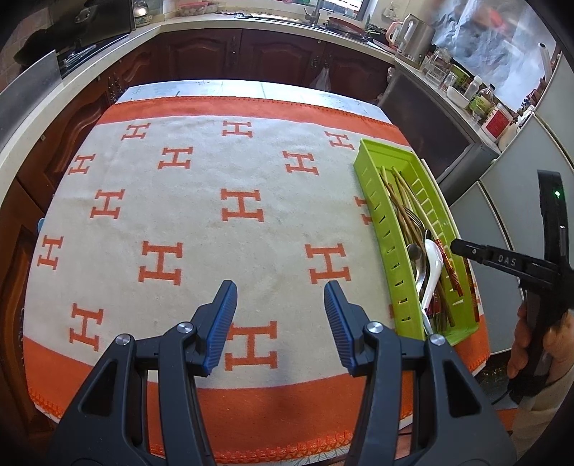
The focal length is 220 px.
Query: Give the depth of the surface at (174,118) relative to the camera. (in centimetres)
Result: 30.8 centimetres
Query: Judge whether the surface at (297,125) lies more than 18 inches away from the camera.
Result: No
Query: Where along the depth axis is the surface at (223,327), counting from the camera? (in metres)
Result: 0.088 metres
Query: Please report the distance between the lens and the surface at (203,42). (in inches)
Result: 24.6 inches
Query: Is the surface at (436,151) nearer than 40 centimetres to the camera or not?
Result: No
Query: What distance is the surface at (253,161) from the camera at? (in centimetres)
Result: 28.5 centimetres
